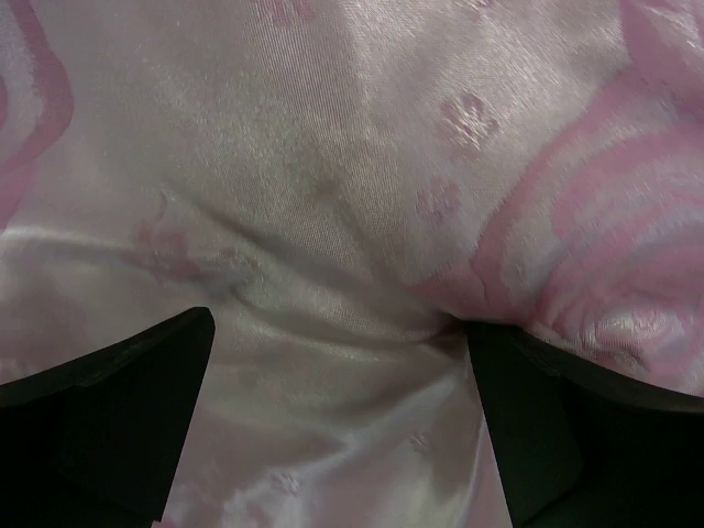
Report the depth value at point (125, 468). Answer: About 9.6 centimetres
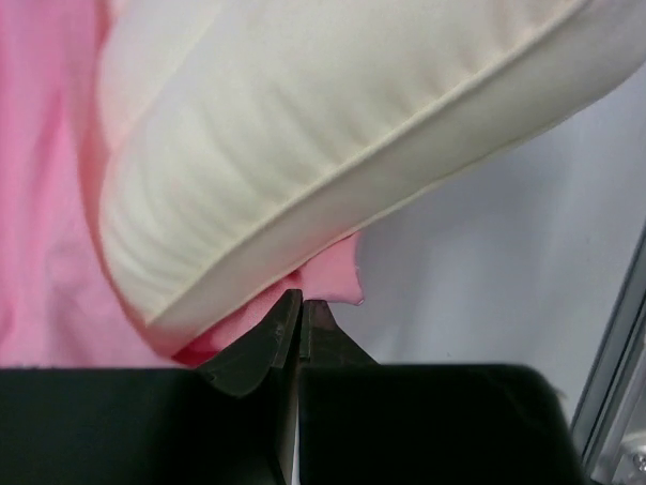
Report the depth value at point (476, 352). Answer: About 29.6 centimetres
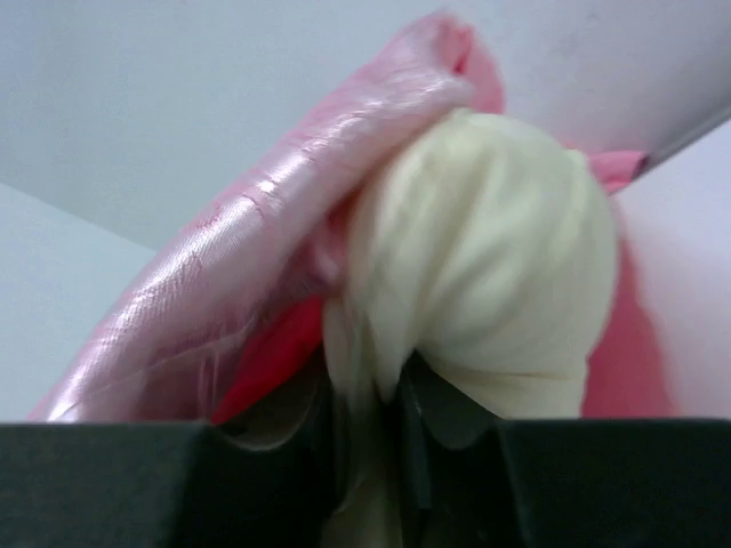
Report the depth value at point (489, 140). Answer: About 11.1 centimetres
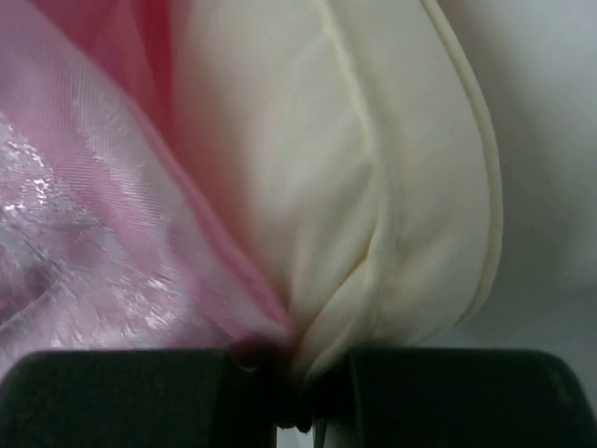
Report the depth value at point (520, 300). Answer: About 11.7 centimetres
